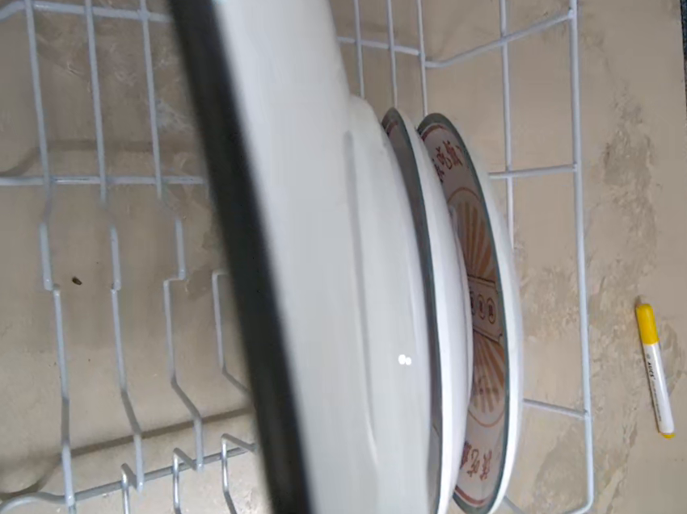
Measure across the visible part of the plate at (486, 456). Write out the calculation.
Real size: about 14.3 cm
Edges: (461, 138), (497, 506)
Size in pixels = sqrt((497 - 461)^2 + (506 - 138)^2) = 370 px
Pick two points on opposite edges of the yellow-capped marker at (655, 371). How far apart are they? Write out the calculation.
Real size: about 14.3 cm
Edges: (642, 302), (668, 438)
Size in pixels = sqrt((668 - 642)^2 + (438 - 302)^2) = 138 px
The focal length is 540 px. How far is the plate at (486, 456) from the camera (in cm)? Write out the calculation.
Depth = focal length * real size / size in pixels = 540 * 14.3 / 370 = 20.9 cm
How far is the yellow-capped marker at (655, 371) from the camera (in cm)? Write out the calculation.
Depth = focal length * real size / size in pixels = 540 * 14.3 / 138 = 56.0 cm
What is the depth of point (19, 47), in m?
0.272
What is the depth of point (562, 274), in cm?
49.0
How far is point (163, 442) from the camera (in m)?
0.314
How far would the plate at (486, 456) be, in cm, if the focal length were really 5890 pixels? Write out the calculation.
Depth = focal length * real size / size in pixels = 5890 * 14.3 / 370 = 227.6 cm
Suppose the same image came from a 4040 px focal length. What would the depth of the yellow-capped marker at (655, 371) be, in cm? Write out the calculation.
Depth = focal length * real size / size in pixels = 4040 * 14.3 / 138 = 418.6 cm
